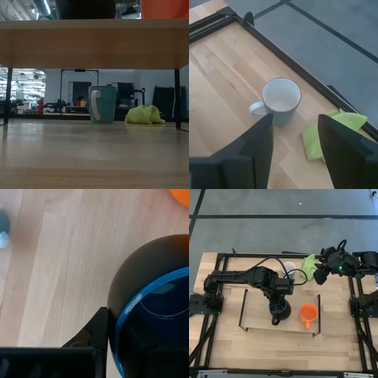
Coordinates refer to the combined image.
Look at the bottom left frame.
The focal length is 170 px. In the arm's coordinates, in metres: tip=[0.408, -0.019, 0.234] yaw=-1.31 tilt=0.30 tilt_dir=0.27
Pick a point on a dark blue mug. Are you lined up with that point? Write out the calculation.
Dark blue mug: at (180, 320)
Where the gripper would land: (103, 289)
Error right in the picture: about 0.066 m
Error up in the picture: about -0.016 m
Picture right, in the arm's axes = (cos(yaw), sin(yaw)) = (cos(-1.31), sin(-1.31)) = (0.258, -0.966)
Picture up, in the arm's axes = (-sin(yaw), cos(yaw)) = (0.966, 0.258)
Move = error right * picture right + error up * picture up = 0.066 * (0.258, -0.966) + (-0.016) * (0.966, 0.258) = (0.002, -0.068) m
Target = tip + move = (0.408, -0.019) + (0.002, -0.068) = (0.410, -0.087) m
Length of the move = sqrt(0.002^2 + (-0.068)^2) = 0.068 m
Lined up (within 0.02 m)? 0.068 >= 0.02, so no
